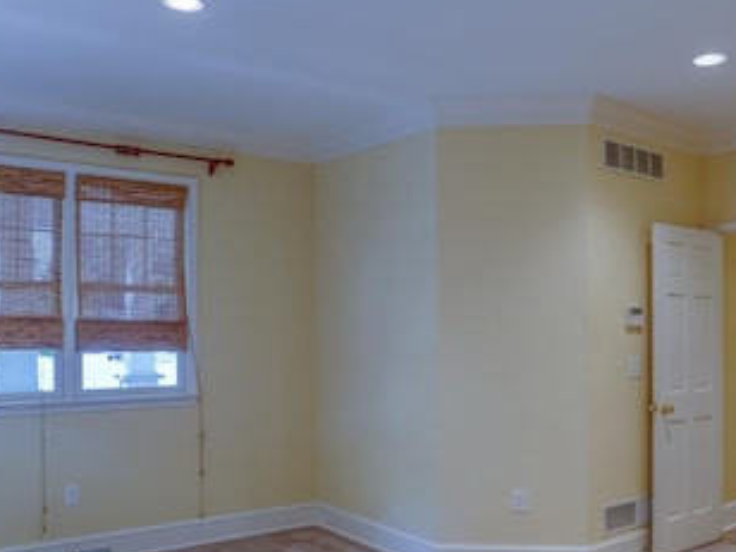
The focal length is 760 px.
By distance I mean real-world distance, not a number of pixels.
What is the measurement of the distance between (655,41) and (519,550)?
2.78 meters

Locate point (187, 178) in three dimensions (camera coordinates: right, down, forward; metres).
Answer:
(-1.17, -0.63, 5.19)

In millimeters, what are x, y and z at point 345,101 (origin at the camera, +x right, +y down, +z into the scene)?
(-117, -994, 4506)

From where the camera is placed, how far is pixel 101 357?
4871 mm

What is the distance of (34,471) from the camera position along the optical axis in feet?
14.9

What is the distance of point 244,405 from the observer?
208 inches

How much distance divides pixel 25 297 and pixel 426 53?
270cm

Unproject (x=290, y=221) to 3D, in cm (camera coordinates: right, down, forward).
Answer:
(-54, -38, 554)

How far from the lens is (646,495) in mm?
4481

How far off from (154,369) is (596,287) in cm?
284

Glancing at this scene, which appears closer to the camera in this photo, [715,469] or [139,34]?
[139,34]

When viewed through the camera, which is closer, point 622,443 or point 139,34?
point 139,34

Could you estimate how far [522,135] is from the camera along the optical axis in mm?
4398

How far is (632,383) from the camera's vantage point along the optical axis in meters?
4.46

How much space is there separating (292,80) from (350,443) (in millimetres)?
2404

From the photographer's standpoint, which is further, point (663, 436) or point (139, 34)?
point (663, 436)

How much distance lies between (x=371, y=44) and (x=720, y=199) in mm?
2781

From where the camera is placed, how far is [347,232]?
5253mm

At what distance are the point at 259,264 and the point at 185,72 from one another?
165cm

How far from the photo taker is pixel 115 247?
491 centimetres

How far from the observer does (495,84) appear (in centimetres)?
416
